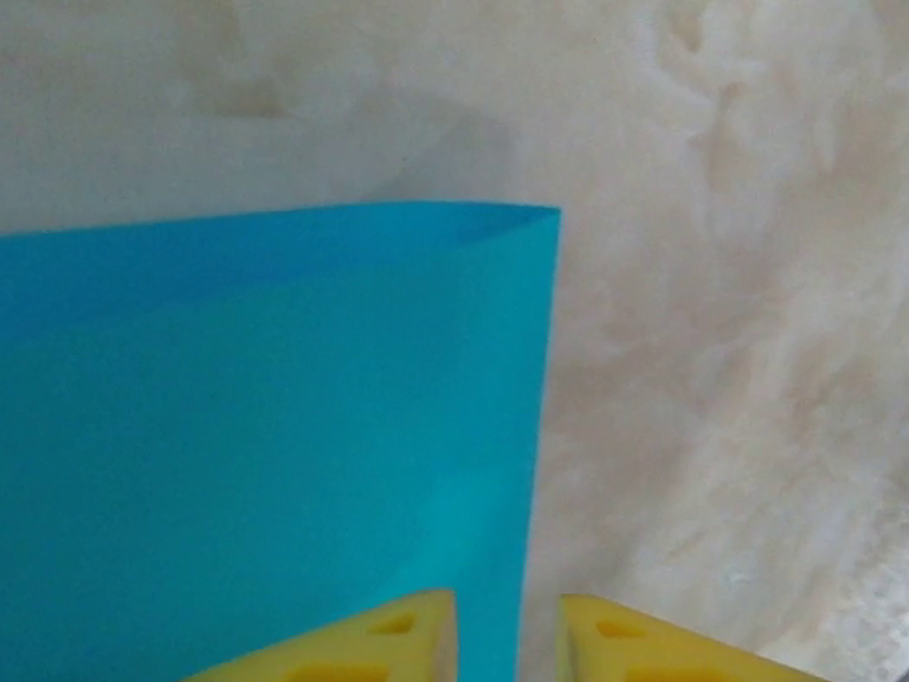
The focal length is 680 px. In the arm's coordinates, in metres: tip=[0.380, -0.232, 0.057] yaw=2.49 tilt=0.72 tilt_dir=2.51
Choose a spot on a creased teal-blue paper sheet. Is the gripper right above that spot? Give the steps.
Creased teal-blue paper sheet: at (253, 428)
Spot straight below the gripper: (393, 528)
Gap right in the image ≈ -0.019 m
Gap up in the image ≈ 0.027 m
Image right, in the arm's axes = (cos(yaw), sin(yaw)) = (cos(2.49), sin(2.49)) = (-0.795, 0.606)
Image up, in the arm's axes = (-sin(yaw), cos(yaw)) = (-0.606, -0.795)
Move = gap right × image right + gap up × image up = -0.019 × (-0.795, 0.606) + 0.027 × (-0.606, -0.795) = (-0.001, -0.033) m
Target = tip + move = (0.380, -0.232) + (-0.001, -0.033) = (0.379, -0.265) m
Length of the move = √((-0.001)² + (-0.033)²) = 0.033 m
Lined up (within 0.02 m)? 0.033 ≥ 0.02, so no
